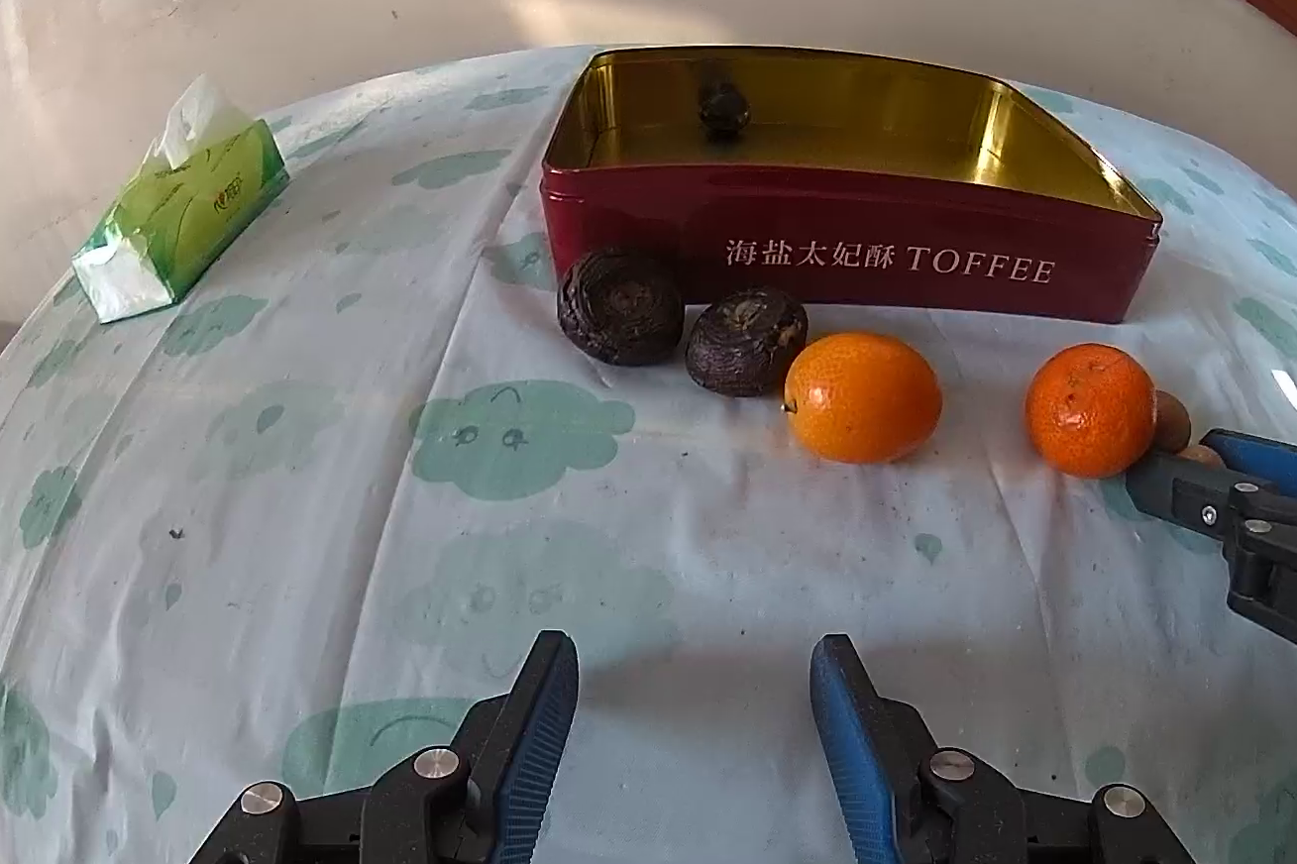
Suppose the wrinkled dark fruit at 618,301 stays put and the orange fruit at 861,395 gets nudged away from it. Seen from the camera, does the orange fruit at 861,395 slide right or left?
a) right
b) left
a)
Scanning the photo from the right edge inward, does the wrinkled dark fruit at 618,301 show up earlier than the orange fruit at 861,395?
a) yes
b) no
b)
